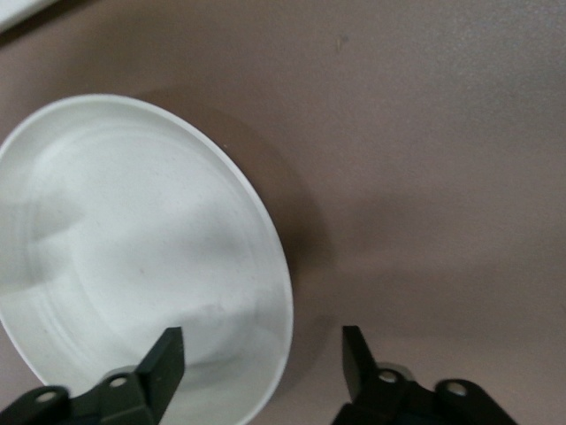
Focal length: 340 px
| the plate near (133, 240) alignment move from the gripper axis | 8 cm to the left, then 4 cm up |
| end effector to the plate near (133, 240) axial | 4 cm |
